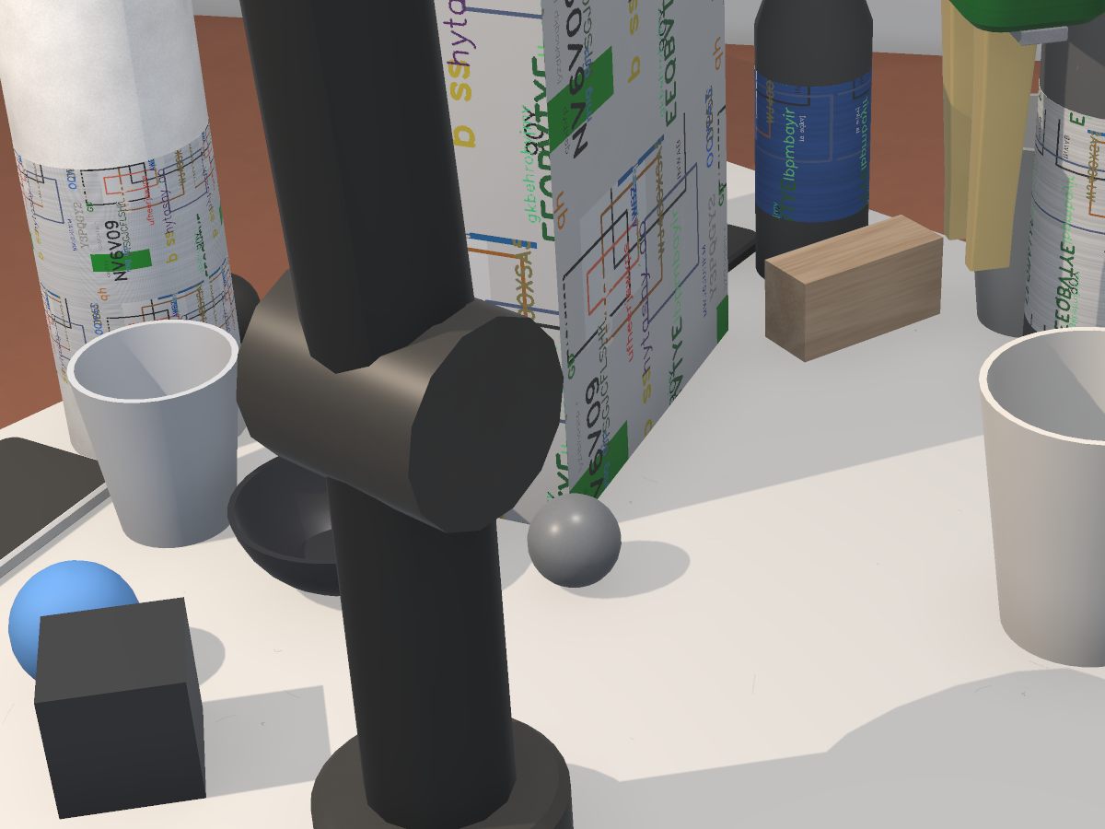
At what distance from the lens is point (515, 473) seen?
0.68m

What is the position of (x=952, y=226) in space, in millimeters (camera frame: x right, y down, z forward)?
(177, -83, 956)

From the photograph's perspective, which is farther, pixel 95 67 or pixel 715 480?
pixel 715 480

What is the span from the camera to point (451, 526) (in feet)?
2.17

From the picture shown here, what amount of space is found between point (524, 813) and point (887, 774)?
14.8 cm

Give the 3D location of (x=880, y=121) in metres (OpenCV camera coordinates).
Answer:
(0.473, -0.423, 3.121)

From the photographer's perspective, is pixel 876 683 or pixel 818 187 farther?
pixel 818 187

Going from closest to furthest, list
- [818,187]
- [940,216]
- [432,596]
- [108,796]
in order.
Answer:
[432,596]
[108,796]
[818,187]
[940,216]

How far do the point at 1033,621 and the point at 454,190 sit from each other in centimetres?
34.1

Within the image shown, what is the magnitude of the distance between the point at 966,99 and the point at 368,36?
0.41 metres

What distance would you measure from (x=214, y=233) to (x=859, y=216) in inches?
13.63

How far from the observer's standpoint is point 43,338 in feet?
8.78

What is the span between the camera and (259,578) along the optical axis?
0.94 m

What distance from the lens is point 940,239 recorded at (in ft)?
3.58

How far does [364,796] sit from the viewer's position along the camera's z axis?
0.76 metres

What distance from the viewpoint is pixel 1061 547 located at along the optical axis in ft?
2.70

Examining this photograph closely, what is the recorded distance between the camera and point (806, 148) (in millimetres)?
1103
